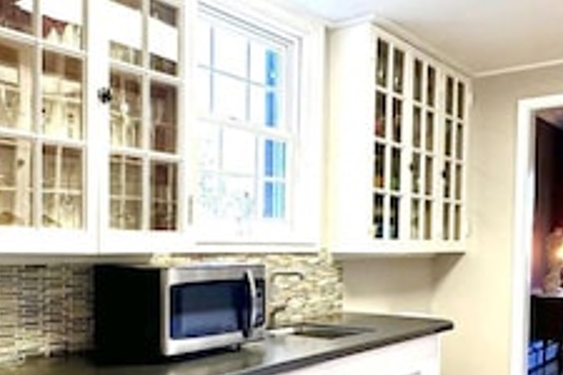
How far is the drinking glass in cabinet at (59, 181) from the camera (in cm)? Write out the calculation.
Endpoints: (62, 146), (62, 228)
Physical span ≈ 23.2 cm
Apparent span = 228 − 146 = 82 px
Focal length ≈ 650 px
Depth = focal length × physical span ÷ apparent span = 650 × 23.2 ÷ 82 = 183.9 cm
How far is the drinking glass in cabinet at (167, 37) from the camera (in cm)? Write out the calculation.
Endpoints: (164, 3), (164, 73)
Physical span ≈ 22.7 cm
Apparent span = 73 − 3 = 70 px
Depth = focal length × physical span ÷ apparent span = 650 × 22.7 ÷ 70 = 210.8 cm
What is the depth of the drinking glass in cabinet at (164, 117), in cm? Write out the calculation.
Endpoints: (163, 84), (165, 152)
Physical span ≈ 22.7 cm
Apparent span = √((165 − 163)² + (152 − 84)²) = 68 px
Depth = focal length × physical span ÷ apparent span = 650 × 22.7 ÷ 68 = 217.0 cm
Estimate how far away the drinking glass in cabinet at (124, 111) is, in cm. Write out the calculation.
Endpoints: (127, 76), (127, 147)
Physical span ≈ 22.0 cm
Apparent span = 147 − 76 = 71 px
Depth = focal length × physical span ÷ apparent span = 650 × 22.0 ÷ 71 = 201.4 cm
